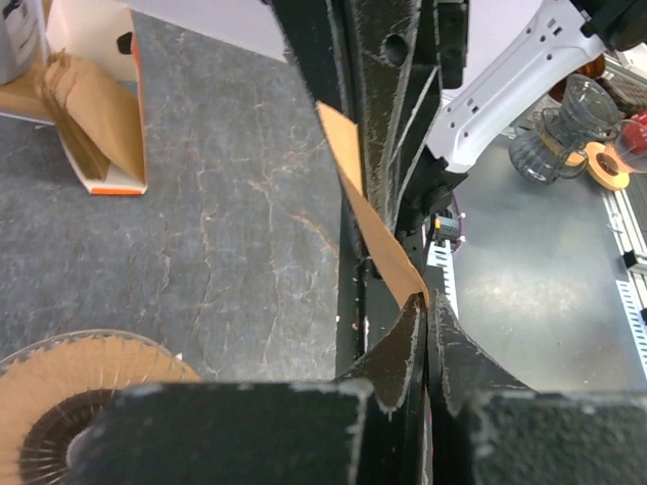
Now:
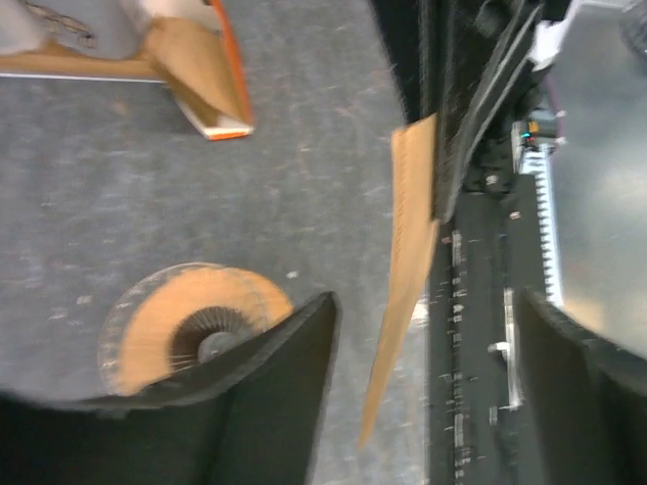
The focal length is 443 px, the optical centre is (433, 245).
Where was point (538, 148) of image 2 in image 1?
[442, 243]
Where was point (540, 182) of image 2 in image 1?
[445, 275]
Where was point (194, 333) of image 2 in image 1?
[64, 426]
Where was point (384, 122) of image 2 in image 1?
[298, 201]
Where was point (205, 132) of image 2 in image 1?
[86, 184]
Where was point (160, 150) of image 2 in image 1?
[17, 197]
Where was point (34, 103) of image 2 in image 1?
out of view
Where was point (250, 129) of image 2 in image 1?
[144, 188]
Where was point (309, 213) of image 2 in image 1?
[206, 288]
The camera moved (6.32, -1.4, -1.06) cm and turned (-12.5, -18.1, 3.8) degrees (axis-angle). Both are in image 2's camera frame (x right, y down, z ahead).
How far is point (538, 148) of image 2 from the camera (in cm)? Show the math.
Match in image 1: (442, 243)
Lens distortion: small
Without the rotation = (442, 243) rotated by (12.5, 18.1, -3.8) degrees = (587, 135)
Shift in x = 587 − 538 = 49 px
Pixels from centre = 587 − 433 = 154 px
Depth = (focal length × move right − pixels from centre × move ahead) ÷ shift = (443 × 6.32 − 154 × (-1.06)) ÷ 49 = (2799.76 − (-163.24)) ÷ 49 = 2963 ÷ 49 = 60.5 cm
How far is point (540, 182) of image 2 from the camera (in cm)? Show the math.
Match in image 1: (445, 275)
Lens distortion: small
Without the rotation = (445, 275) rotated by (12.5, 18.1, -3.8) degrees = (591, 170)
Shift in x = 591 − 540 = 51 px
Pixels from centre = 591 − 433 = 158 px
Depth = (focal length × move right − pixels from centre × move ahead) ÷ shift = (443 × 6.32 − 158 × (-1.06)) ÷ 51 = (2799.76 − (-167.48)) ÷ 51 = 2967.24 ÷ 51 = 58.2 cm
